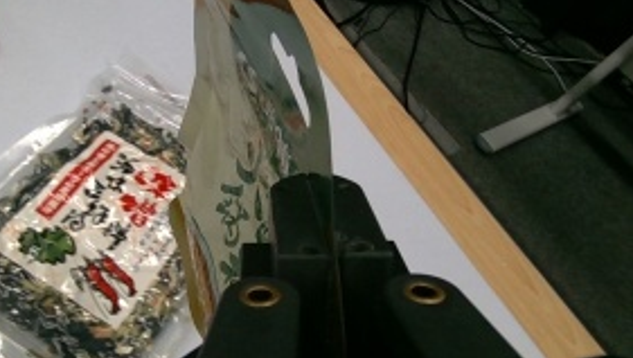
I want the depth gap: how far behind the point at column 415, row 140 is the point at column 332, row 1? Answer: 115.2 cm
I want the depth gap: how far behind the point at column 140, row 228 is the point at column 352, row 104? Answer: 17.0 cm
I want the depth gap: how far behind the point at column 43, row 248 is the point at column 625, row 30? Answer: 153.8 cm
please estimate depth for the point at column 501, row 12 Answer: 197.6 cm
